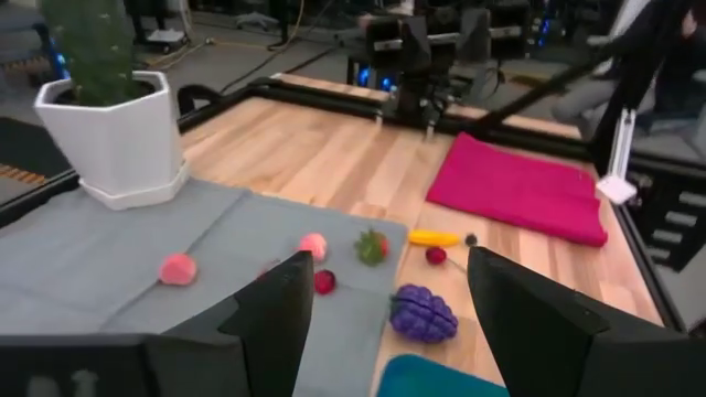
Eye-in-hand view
Question: Suppose a tracker confused the two and placed the red toy fruit seen at <435, 251> at the red strawberry seen at <324, 277>'s location. In the image, is its error toward the left or right? Format: JSON
Answer: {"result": "left"}

Question: Reading across the image the way English is read, which one comes earlier, the red strawberry seen at <324, 277> or the red toy fruit seen at <435, 251>? Format: JSON
Answer: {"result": "the red strawberry"}

